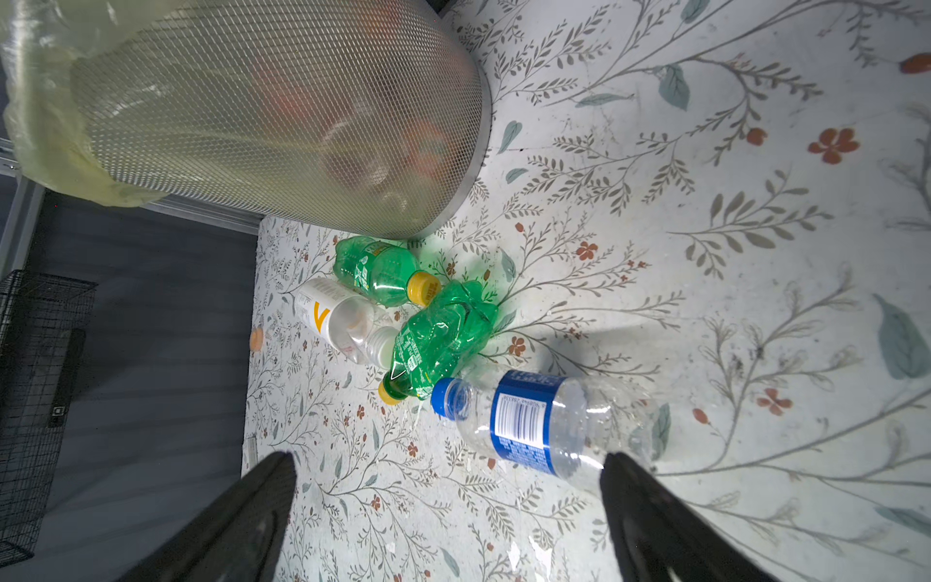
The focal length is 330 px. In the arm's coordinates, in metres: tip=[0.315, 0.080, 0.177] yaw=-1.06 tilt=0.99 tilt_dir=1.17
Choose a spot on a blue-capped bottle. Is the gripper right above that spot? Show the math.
Blue-capped bottle: at (551, 423)
Going straight down, the gripper lands at: (615, 418)
Offset right in the image ≈ -0.021 m
Offset up in the image ≈ 0.000 m
Image right, in the arm's axes = (cos(yaw), sin(yaw)) = (cos(-1.06), sin(-1.06)) = (0.489, -0.872)
Image up, in the arm's axes = (-sin(yaw), cos(yaw)) = (0.872, 0.489)
Move = offset right * image right + offset up * image up = -0.021 * (0.489, -0.872) + 0.000 * (0.872, 0.489) = (-0.010, 0.018) m
New position = tip + move = (0.315, 0.080) + (-0.010, 0.018) = (0.305, 0.098) m
Length of the move = sqrt((-0.010)^2 + 0.018^2) = 0.021 m
Lined up (within 0.02 m)? 0.021 >= 0.02, so no
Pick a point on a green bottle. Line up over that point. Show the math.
Green bottle: at (376, 267)
Going straight down, the gripper lands at: (615, 418)
Offset right in the image ≈ -0.196 m
Offset up in the image ≈ 0.123 m
Image right, in the arm's axes = (cos(yaw), sin(yaw)) = (cos(-1.06), sin(-1.06)) = (0.489, -0.872)
Image up, in the arm's axes = (-sin(yaw), cos(yaw)) = (0.872, 0.489)
Move = offset right * image right + offset up * image up = -0.196 * (0.489, -0.872) + 0.123 * (0.872, 0.489) = (0.011, 0.231) m
New position = tip + move = (0.315, 0.080) + (0.011, 0.231) = (0.326, 0.311) m
Length of the move = sqrt(0.011^2 + 0.231^2) = 0.231 m
Already lined up (within 0.02 m)? 0.231 >= 0.02, so no
